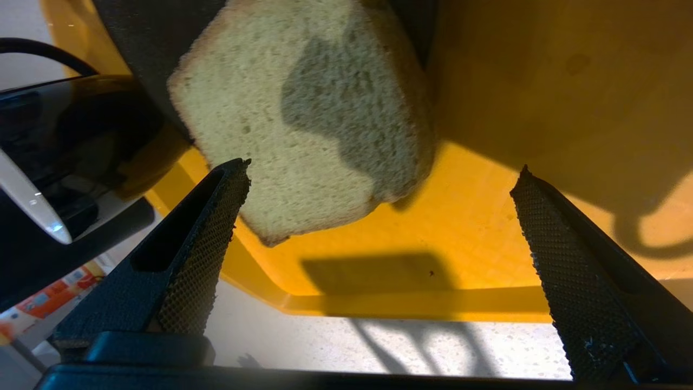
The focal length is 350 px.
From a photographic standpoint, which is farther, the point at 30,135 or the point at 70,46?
the point at 70,46

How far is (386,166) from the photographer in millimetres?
122

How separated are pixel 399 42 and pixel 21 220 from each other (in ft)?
1.173

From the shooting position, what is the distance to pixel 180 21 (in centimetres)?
16.4

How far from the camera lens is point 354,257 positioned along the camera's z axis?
0.220m

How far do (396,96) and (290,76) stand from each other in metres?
0.045

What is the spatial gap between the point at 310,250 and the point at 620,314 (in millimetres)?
193

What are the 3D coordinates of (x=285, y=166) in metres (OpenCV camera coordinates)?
(-0.028, -0.013, 0.154)

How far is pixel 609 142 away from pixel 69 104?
25.2cm

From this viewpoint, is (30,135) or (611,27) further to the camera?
(30,135)

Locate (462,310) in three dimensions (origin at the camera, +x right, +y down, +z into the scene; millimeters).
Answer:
(58, 60, 180)

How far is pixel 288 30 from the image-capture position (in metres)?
0.123

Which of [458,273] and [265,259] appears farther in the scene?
[265,259]

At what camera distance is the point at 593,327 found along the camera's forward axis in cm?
7.7

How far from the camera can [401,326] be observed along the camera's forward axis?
0.239 m

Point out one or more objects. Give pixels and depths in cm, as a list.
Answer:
- bread (303, 119): 13.4 cm

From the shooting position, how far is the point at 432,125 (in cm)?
11.5

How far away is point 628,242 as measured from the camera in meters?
0.127
